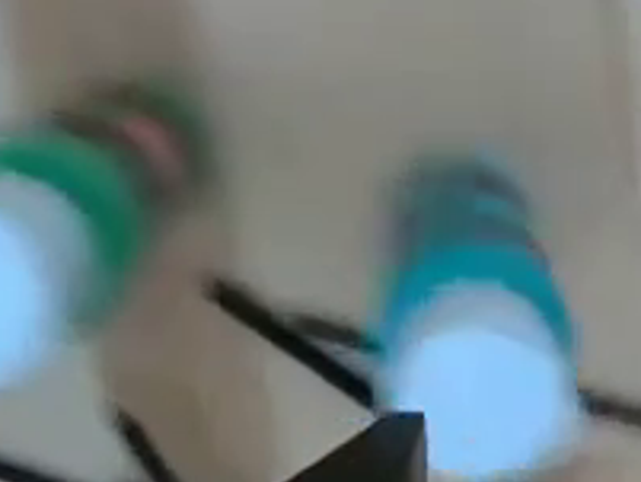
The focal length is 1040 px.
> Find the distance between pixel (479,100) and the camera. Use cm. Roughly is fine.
about 24 centimeters
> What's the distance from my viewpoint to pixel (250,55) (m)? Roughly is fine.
about 0.24 meters
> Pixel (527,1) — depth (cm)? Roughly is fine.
about 23 centimeters
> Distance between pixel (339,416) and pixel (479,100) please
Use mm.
about 86 millimeters
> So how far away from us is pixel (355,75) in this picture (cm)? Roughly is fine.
about 24 centimeters
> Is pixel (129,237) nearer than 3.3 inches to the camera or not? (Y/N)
N
